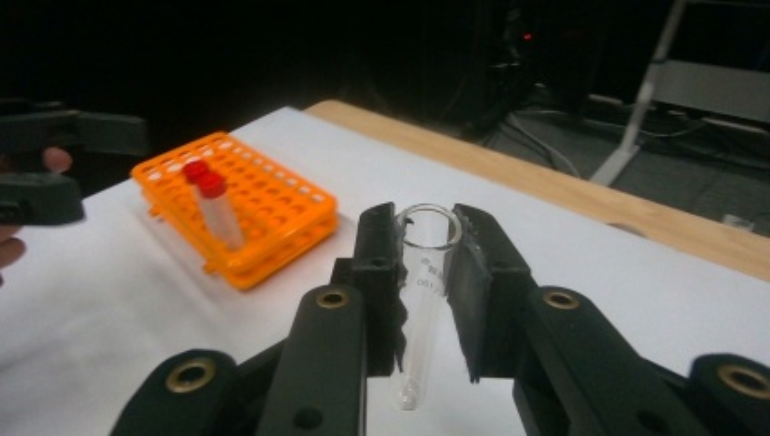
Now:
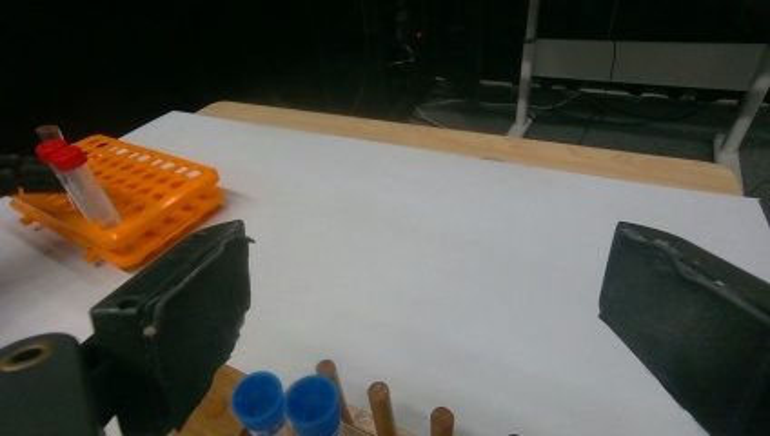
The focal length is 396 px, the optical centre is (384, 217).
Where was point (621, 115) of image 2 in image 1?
[752, 156]
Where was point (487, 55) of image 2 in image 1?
[599, 67]
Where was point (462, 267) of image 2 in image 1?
hidden
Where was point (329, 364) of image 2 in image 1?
out of view
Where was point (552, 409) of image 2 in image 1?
out of view
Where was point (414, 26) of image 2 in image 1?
[525, 27]
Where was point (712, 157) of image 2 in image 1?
out of view
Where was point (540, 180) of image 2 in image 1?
[694, 274]
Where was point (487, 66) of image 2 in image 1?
[597, 79]
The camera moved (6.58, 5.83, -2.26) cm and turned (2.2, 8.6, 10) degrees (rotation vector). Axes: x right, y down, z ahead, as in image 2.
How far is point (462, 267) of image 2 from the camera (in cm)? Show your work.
Match in image 1: hidden, so can't triangulate
Estimated depth ≈ 32.6 cm
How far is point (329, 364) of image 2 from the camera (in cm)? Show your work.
Match in image 1: out of view, so can't triangulate
Estimated depth ≈ 19.0 cm
